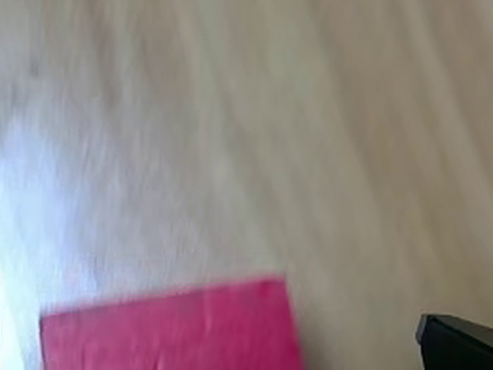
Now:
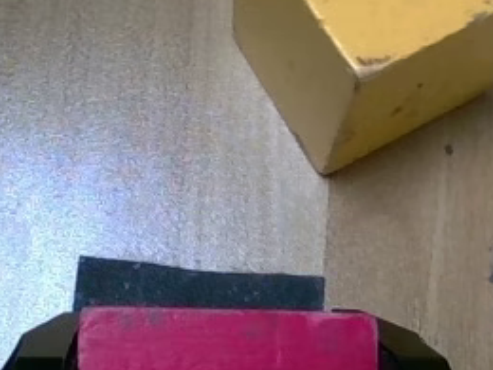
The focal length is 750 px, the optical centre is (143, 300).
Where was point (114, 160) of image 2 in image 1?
out of view
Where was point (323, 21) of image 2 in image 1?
out of view
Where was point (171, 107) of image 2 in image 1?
out of view
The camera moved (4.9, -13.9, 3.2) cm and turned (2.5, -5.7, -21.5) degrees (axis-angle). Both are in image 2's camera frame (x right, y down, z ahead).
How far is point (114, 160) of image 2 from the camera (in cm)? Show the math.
In image 1: out of view, so can't triangulate
Depth by eye ≈ 15.9 cm
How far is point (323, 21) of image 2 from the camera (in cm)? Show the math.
In image 1: out of view, so can't triangulate
Depth by eye ≈ 12.5 cm
